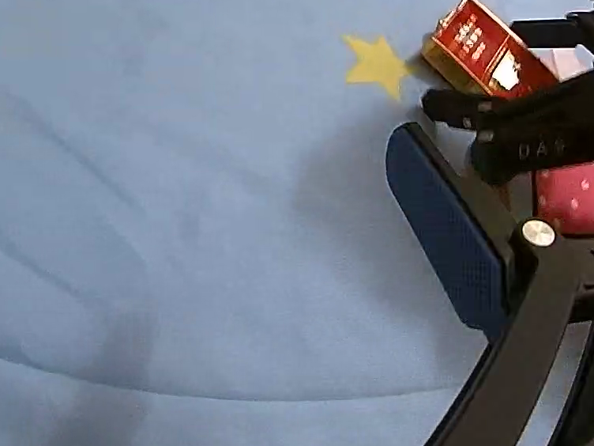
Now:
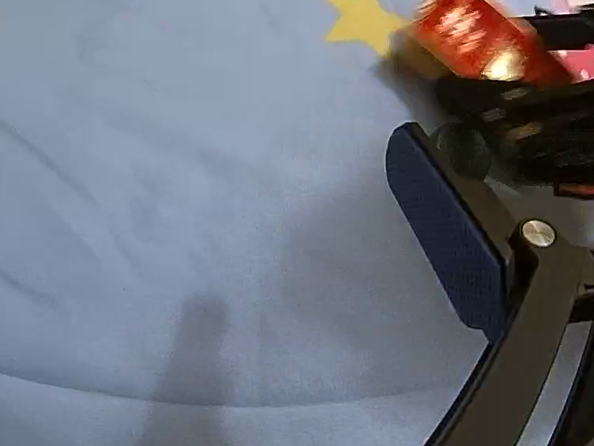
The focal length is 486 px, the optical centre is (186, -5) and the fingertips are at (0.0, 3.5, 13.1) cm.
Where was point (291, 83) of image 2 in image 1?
[315, 114]
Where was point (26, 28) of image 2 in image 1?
[70, 41]
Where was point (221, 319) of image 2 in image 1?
[246, 319]
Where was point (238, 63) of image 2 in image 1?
[270, 92]
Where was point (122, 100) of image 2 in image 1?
[160, 115]
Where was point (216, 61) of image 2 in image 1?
[250, 88]
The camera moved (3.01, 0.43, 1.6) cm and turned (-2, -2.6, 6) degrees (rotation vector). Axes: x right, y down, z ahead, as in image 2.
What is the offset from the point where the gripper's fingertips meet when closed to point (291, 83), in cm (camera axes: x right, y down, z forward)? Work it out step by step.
In image 1: (315, 114)
Lens distortion: small
Without the rotation = (315, 114) rotated by (2, 2.6, -6) degrees = (349, 82)
Shift in x = 349 - 291 = 58 px
Pixels from centre = 349 - 186 = 163 px
Depth = (focal length * move right - pixels from centre * move ahead) / shift = (486 * 3.01 - 163 * 1.6) / 58 = (1462.86 - 260.8) / 58 = 1202.06 / 58 = 20.7 cm
Right of the camera: about 4.6 cm
Down from the camera: about 3.9 cm
Offset = (right, down, depth) - fingertips = (4.6, 3.9, 20.7) - (0.0, 3.5, 13.1) = (4.6, 0.4, 7.6) cm
Between the fingers? no
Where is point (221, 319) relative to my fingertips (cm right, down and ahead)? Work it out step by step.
In image 1: (246, 319)
Lens distortion: too large to triangulate
Depth: about 13.0 cm
Right of the camera: about 1.1 cm
Down from the camera: about 10.3 cm
Offset = (right, down, depth) - fingertips = (1.1, 10.3, 13.0) - (0.0, 3.5, 13.1) = (1.1, 6.8, -0.1) cm
Between the fingers? no
